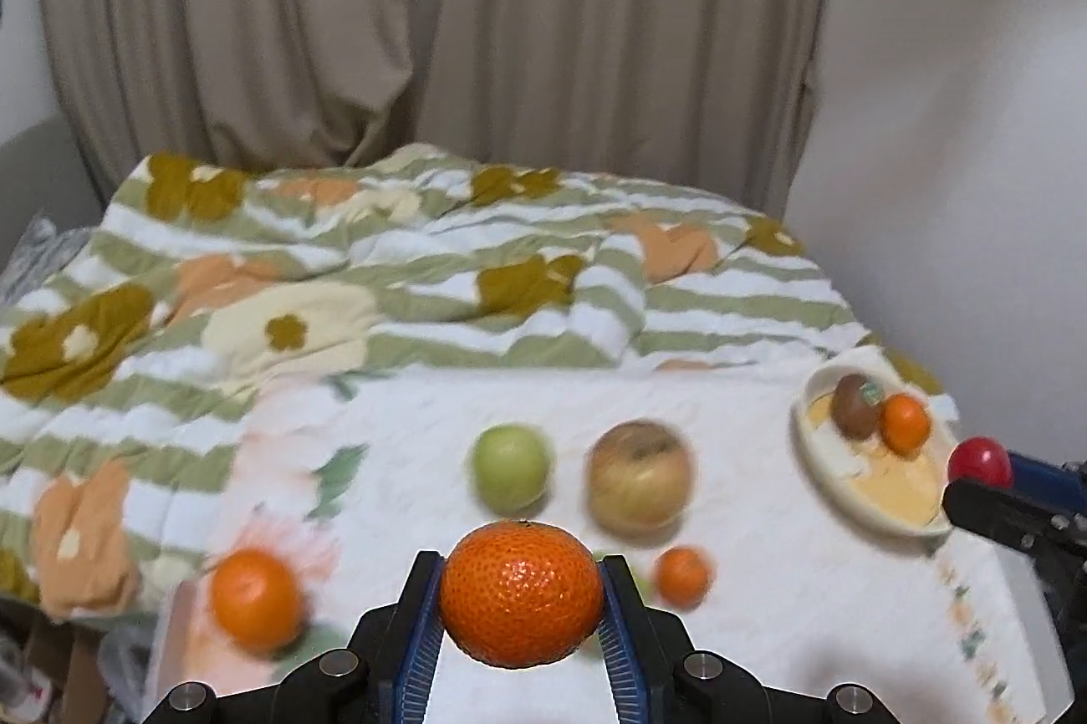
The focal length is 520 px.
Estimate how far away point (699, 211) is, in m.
1.13
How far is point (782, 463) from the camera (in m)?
0.39
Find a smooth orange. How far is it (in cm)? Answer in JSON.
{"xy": [518, 594], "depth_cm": 9.6}
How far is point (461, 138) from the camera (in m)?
1.27
